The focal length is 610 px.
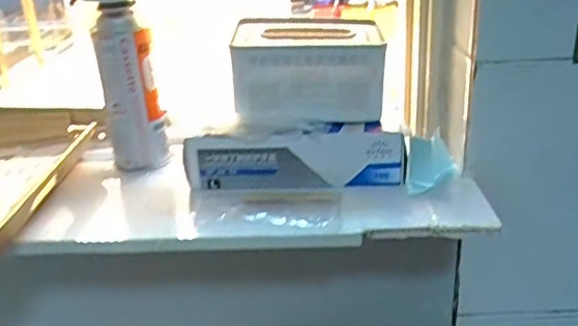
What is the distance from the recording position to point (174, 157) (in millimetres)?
685

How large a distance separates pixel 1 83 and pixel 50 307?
64.5 cm

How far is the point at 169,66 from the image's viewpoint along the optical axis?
152.5 centimetres

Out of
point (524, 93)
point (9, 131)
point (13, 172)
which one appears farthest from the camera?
point (9, 131)

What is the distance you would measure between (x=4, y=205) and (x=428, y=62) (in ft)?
1.538

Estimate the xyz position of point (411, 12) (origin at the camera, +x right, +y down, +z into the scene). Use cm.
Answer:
(14.0, -17.1, 69.3)

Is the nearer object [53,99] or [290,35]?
[290,35]

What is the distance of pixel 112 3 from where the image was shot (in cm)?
62.2

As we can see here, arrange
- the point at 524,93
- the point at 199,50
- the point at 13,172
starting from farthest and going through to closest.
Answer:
the point at 199,50, the point at 13,172, the point at 524,93

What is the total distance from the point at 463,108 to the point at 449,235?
0.609 feet

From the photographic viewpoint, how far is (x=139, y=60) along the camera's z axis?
64.2 centimetres

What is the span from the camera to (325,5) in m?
1.165

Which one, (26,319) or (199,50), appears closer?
(26,319)

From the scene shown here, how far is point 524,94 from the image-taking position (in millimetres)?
552

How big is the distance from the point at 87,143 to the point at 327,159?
0.300 meters

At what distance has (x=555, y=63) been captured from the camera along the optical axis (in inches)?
22.91

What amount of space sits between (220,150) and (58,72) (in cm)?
72.8

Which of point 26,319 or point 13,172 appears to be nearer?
point 13,172

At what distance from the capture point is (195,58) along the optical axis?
148.3 centimetres

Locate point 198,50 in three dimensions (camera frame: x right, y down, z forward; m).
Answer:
(-0.217, -0.269, 1.456)

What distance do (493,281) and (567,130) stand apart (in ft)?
0.648

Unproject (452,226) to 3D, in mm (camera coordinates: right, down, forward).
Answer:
(145, 56, 538)

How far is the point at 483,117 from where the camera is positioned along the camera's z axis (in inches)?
22.64
